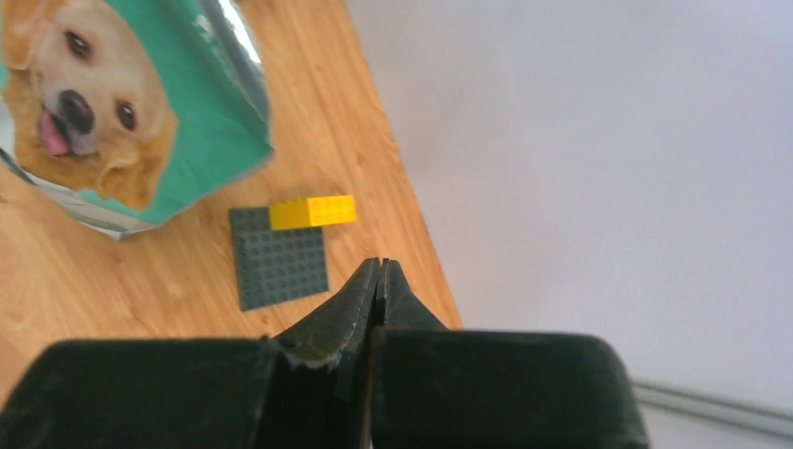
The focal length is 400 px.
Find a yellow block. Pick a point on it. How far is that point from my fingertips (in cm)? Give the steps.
Where the fingertips would meet: at (376, 270), depth ≈ 14.9 cm
Yellow block: at (321, 210), depth ≈ 46.2 cm
Ahead = object depth - fingertip depth = 46.2 - 14.9 = 31.3 cm
Right of the fingertips ≈ -7.6 cm
Down from the fingertips ≈ -3.1 cm
Straight-line distance = sqrt(ahead^2 + right^2 + down^2) = sqrt(31.3^2 + (-7.6)^2 + (-3.1)^2) = 32.4 cm
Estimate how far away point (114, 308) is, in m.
0.413
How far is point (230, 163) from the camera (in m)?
0.187
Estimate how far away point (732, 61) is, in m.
0.371
